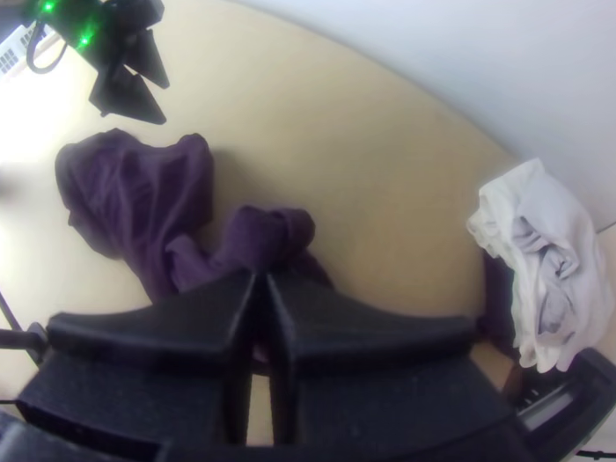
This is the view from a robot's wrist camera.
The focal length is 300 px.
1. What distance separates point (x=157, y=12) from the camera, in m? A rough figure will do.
0.21 metres
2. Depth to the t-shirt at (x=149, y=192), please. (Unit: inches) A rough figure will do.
13 inches
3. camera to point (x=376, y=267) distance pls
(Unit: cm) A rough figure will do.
39 centimetres
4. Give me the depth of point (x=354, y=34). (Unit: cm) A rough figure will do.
57 centimetres
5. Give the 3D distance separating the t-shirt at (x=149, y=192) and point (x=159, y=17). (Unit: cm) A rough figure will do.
21 centimetres
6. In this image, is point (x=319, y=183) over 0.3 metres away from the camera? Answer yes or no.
yes
